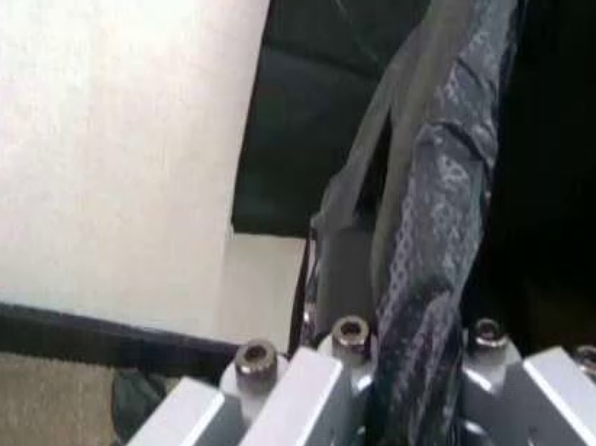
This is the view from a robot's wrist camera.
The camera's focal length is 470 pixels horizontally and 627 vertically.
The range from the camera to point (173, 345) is 49.5 cm.
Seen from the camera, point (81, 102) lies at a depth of 36.8 cm.
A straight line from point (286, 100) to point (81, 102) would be 15.5 cm long.
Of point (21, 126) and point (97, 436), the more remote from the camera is point (97, 436).
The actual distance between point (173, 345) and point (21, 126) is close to 20.7 cm.
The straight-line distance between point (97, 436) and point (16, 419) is 7.3 cm.
